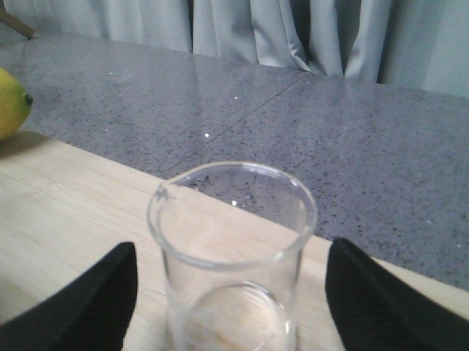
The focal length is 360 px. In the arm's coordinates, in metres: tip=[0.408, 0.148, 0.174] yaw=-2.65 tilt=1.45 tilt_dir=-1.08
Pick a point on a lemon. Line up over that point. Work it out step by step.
Lemon: at (15, 99)
Spot straight below the gripper: (241, 334)
Offset right in the picture ≈ -0.149 m
Offset up in the picture ≈ 0.154 m
Picture right, in the arm's axes = (cos(yaw), sin(yaw)) = (cos(-2.65), sin(-2.65)) = (-0.882, -0.472)
Picture up, in the arm's axes = (-sin(yaw), cos(yaw)) = (0.472, -0.882)
Move = offset right × picture right + offset up × picture up = -0.149 × (-0.882, -0.472) + 0.154 × (0.472, -0.882) = (0.204, -0.066) m
Goal = tip + move = (0.408, 0.148) + (0.204, -0.066) = (0.612, 0.082) m
Length of the move = √(0.204² + (-0.066)²) = 0.214 m
Lined up to begin with (within 0.02 m)? 0.214 ≥ 0.02, so no
